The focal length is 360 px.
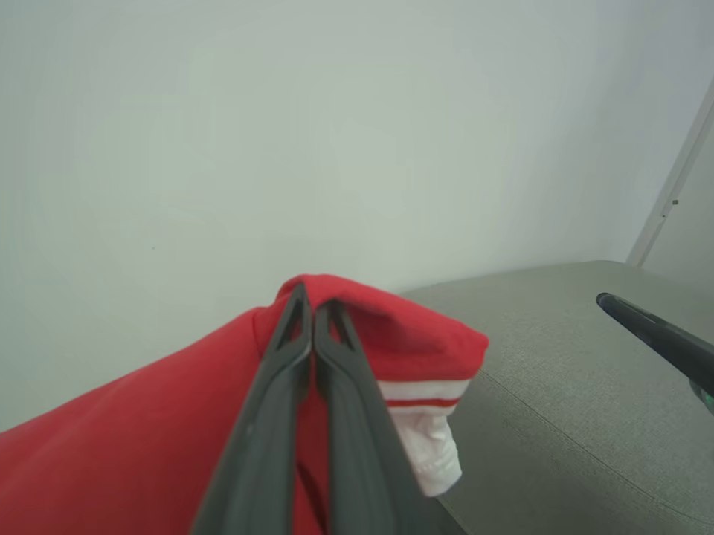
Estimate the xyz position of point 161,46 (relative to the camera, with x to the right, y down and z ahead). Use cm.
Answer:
(-20.7, -23.7, 36.5)

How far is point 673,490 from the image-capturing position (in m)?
0.403

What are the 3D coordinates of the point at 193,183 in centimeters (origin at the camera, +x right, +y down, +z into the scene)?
(-20.8, -10.8, 44.4)

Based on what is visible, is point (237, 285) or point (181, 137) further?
point (237, 285)

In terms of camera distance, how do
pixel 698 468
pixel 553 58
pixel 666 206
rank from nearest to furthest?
pixel 698 468 → pixel 553 58 → pixel 666 206

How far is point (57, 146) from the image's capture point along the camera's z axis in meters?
0.341

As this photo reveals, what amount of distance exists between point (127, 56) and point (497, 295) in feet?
2.361

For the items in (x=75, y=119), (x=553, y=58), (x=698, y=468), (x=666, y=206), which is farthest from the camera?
(x=666, y=206)

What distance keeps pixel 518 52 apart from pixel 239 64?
520mm

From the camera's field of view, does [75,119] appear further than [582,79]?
No

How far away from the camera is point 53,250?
372mm

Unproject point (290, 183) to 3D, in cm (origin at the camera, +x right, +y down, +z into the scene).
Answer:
(-9.8, -12.2, 52.9)

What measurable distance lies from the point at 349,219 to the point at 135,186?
0.333 meters

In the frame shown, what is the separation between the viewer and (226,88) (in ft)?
1.390

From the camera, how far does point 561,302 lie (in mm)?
759

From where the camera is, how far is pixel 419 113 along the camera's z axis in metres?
0.618

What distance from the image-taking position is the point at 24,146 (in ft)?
1.061

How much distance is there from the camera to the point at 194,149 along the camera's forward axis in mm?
429

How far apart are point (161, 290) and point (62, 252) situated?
0.420ft

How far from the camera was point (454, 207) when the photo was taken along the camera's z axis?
773mm

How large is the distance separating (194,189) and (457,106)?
0.469 metres

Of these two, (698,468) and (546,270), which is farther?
(546,270)

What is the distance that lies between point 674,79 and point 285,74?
117.2 cm
